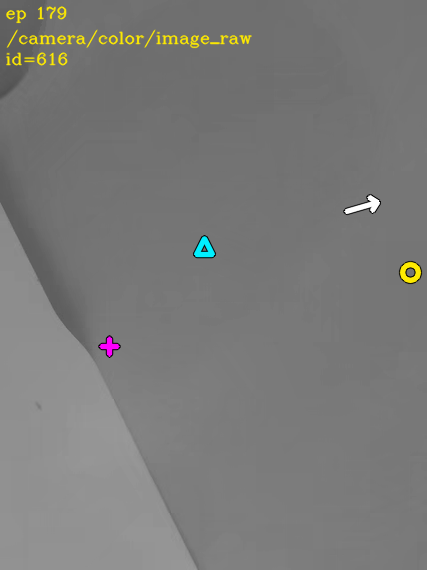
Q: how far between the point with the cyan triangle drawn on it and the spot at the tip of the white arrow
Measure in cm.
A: ~14.8 centimetres
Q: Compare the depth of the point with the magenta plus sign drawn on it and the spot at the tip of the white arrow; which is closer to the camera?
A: The spot at the tip of the white arrow is closer to the camera.
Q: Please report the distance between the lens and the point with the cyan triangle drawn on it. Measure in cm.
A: Roughly 47.1 centimetres.
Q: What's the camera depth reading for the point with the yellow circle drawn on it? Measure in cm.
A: I'd say 41.4 centimetres.
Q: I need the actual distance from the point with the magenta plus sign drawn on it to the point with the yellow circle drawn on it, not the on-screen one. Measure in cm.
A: About 26.7 centimetres, straight-line.
